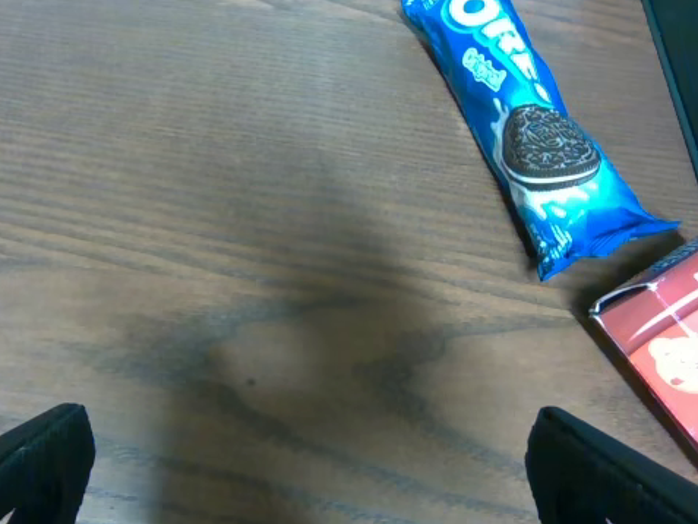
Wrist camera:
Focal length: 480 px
Camera distance of the point at 122,157, in centimetres? -> 22.5
What's the length of the vector from the point at 679,158 to the point at 578,114, in centimetres? -> 5.7
Which is nearer in depth, the point at 250,489 or the point at 473,169? -> point at 250,489
